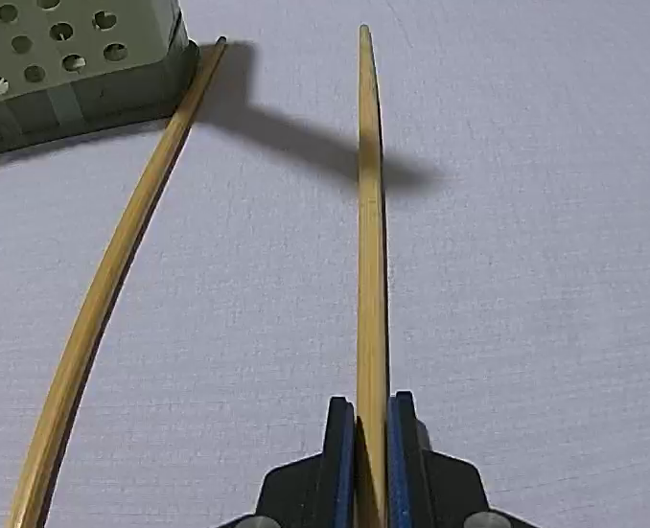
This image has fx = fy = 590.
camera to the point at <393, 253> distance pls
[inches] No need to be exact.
7in
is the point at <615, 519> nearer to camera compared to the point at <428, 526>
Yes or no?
no
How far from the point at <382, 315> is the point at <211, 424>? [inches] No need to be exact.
2in
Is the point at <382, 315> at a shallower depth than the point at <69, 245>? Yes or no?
yes
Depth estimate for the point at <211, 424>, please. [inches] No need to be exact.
5in
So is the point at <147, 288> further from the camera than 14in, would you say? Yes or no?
no
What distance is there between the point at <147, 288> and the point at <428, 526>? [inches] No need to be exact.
5in
